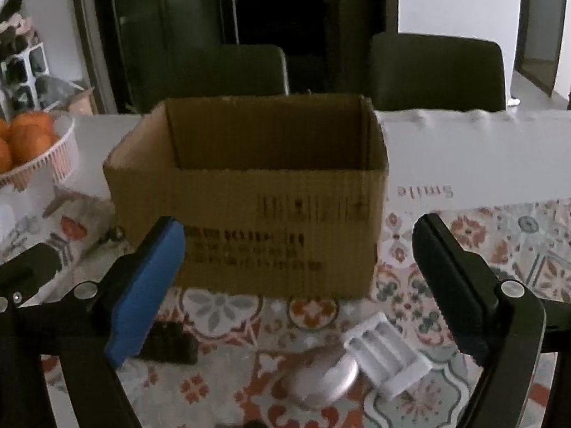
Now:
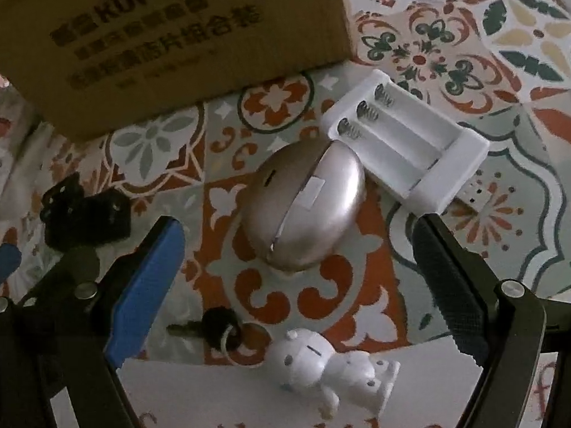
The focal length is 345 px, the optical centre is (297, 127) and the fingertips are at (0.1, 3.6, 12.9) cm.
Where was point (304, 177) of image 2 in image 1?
[328, 366]
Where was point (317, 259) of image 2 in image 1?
[321, 406]
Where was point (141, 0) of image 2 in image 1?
[258, 239]
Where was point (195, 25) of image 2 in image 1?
[284, 262]
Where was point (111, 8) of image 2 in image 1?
[236, 235]
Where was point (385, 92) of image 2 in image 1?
[381, 326]
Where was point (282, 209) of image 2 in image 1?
[310, 379]
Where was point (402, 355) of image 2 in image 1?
out of view
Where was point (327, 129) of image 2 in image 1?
[344, 341]
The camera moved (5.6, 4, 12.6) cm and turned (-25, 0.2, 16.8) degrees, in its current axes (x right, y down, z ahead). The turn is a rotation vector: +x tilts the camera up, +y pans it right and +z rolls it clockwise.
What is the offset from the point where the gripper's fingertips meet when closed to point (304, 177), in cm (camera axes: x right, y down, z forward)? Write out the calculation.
Same point in image 1: (328, 366)
Lens distortion: too large to triangulate
Estimated depth: about 14.0 cm
Right of the camera = (x - centre x) * depth / focal length = (304 - 297) * 14.0 / 345 = 0.3 cm
Down from the camera = (y - centre y) * depth / focal length = (177 - 127) * 14.0 / 345 = 2.0 cm
Offset = (right, down, depth) - fingertips = (0.3, 2.0, 14.0) - (0.1, 3.6, 12.9) = (0.2, -1.6, 1.1) cm
Is that point where the fingertips would close? maybe
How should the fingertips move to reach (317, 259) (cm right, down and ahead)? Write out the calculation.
Same point in image 1: (321, 406)
Lens distortion: too large to triangulate
Estimated depth: about 12.9 cm
Right of the camera: about 0.8 cm
Down from the camera: about 5.2 cm
Offset = (right, down, depth) - fingertips = (0.8, 5.2, 12.9) - (0.1, 3.6, 12.9) = (0.7, 1.6, 0.0) cm
Is that point where the fingertips would close? maybe
